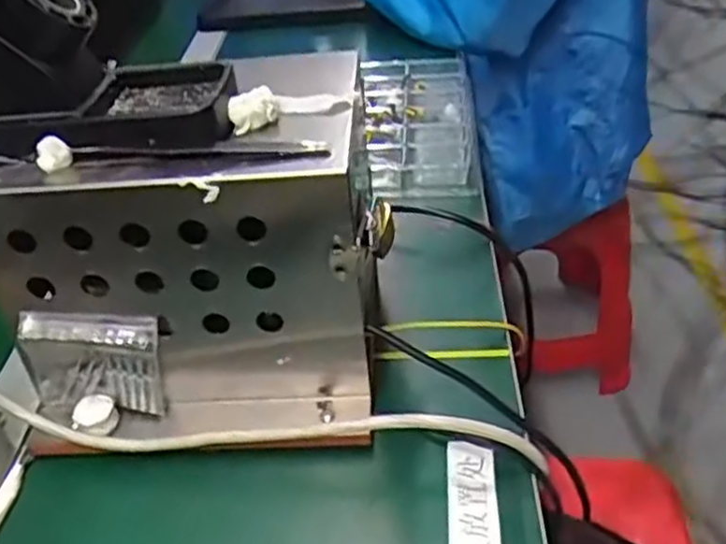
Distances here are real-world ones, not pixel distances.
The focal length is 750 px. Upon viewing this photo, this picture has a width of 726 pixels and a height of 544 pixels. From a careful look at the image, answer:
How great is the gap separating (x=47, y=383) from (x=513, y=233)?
33.48 inches

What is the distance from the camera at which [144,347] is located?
1.353ft

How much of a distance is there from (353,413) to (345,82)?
194 millimetres

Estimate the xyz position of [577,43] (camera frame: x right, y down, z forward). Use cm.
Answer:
(28.7, -30.6, 100.8)

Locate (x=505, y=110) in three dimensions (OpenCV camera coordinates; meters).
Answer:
(0.191, -0.216, 1.010)

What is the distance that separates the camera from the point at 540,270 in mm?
1554

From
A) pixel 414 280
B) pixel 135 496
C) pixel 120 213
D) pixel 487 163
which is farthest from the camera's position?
pixel 487 163

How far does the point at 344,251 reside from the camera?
37.9 cm

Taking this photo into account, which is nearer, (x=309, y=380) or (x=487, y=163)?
(x=309, y=380)

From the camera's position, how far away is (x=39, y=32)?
364 mm

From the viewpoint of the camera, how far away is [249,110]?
39.1 cm

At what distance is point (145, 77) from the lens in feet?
1.418

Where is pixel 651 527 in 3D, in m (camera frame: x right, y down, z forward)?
(0.274, 0.243, 0.718)

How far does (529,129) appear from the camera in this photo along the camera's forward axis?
1040mm

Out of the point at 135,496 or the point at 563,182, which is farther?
the point at 563,182

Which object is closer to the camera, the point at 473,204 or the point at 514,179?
the point at 473,204

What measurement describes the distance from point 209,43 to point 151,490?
738 millimetres

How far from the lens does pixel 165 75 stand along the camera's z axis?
430 millimetres

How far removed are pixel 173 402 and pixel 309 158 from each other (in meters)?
0.178

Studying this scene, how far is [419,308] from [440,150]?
5.64 inches

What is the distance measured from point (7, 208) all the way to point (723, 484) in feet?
4.471

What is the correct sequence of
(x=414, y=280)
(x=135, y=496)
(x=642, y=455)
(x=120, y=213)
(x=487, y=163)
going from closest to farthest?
1. (x=120, y=213)
2. (x=135, y=496)
3. (x=414, y=280)
4. (x=487, y=163)
5. (x=642, y=455)

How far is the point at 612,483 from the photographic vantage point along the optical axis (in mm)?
723
